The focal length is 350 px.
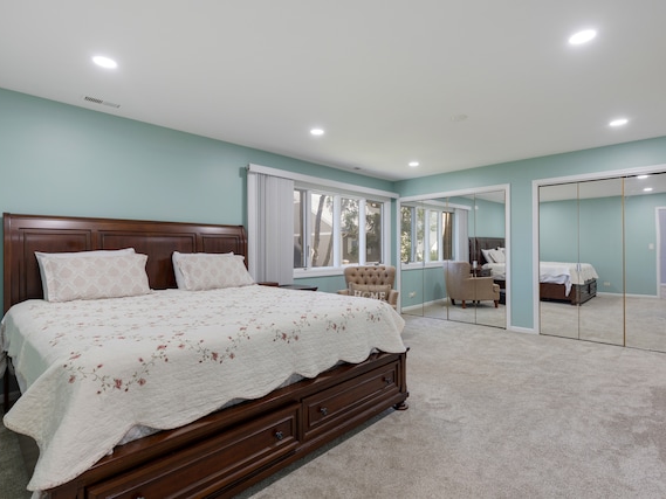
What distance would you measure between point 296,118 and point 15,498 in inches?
131

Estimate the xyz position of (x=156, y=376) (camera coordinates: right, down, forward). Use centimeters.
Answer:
(-72, 52, 145)

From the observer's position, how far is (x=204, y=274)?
350 cm

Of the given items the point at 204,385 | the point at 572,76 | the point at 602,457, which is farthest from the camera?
the point at 572,76

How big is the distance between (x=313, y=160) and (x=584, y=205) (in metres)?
3.73

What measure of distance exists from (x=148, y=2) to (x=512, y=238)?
4962 millimetres

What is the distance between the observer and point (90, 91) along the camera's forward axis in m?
2.96

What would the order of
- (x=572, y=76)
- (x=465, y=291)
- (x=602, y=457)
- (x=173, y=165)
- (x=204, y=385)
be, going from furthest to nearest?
(x=465, y=291), (x=173, y=165), (x=572, y=76), (x=602, y=457), (x=204, y=385)

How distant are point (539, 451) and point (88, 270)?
135 inches

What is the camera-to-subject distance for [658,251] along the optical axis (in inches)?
162

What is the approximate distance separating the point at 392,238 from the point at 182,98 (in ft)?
14.7

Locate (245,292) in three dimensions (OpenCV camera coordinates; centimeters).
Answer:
(-81, 40, 327)

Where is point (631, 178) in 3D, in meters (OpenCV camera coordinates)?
(3.61, -0.86, 4.19)

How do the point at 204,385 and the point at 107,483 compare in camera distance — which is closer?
the point at 107,483

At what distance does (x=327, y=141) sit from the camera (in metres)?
4.31

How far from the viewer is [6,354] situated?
8.62 feet

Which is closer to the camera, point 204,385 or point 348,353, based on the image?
point 204,385

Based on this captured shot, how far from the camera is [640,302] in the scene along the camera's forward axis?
13.8 feet

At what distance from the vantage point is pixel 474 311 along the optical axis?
5.66 metres

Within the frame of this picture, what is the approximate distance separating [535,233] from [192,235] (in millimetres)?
4455

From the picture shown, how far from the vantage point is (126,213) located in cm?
353

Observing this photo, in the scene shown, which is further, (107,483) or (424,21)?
(424,21)

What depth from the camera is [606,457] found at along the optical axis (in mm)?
1990
